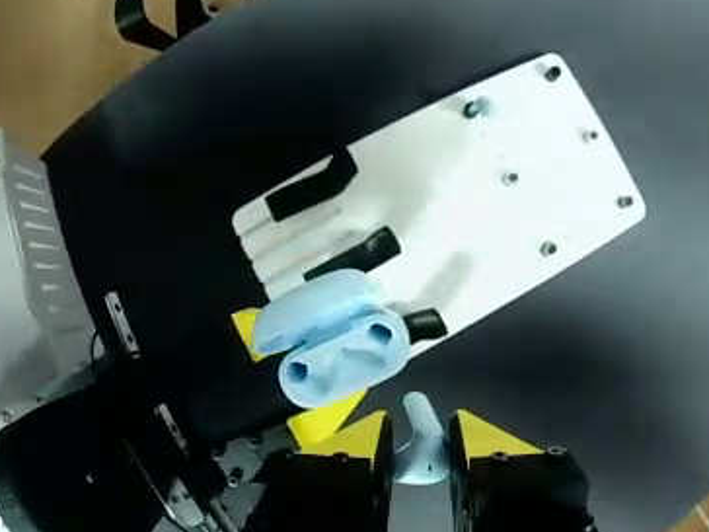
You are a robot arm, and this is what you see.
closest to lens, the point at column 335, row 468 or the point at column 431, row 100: the point at column 335, row 468
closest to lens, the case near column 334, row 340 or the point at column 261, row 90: the case near column 334, row 340
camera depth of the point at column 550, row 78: 28.0 centimetres
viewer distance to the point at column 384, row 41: 30.6 centimetres
